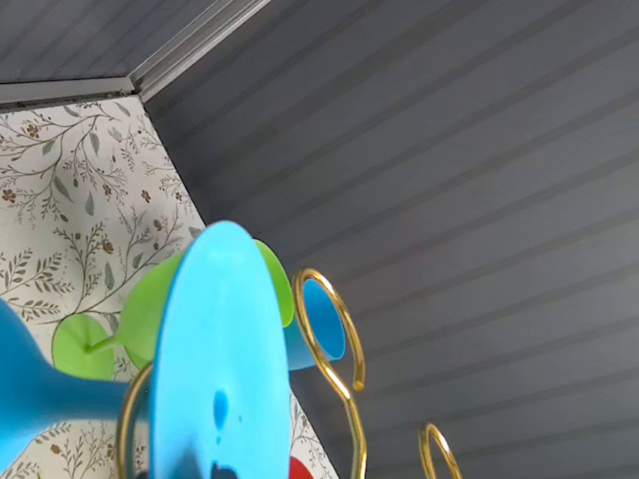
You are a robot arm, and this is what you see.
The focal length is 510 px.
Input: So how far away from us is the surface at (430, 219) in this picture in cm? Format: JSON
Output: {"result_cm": 74.0}
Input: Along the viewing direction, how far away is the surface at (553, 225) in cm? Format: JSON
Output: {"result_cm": 71.1}
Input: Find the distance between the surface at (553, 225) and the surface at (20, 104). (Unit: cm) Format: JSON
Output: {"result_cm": 65.4}
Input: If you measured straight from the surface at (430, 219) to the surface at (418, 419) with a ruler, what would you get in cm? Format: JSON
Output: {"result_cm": 28.5}
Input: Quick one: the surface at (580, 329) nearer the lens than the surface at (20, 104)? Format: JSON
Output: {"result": false}
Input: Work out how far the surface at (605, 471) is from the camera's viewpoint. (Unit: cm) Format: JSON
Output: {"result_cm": 78.3}
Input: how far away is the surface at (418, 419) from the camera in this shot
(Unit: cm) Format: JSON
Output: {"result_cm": 82.6}
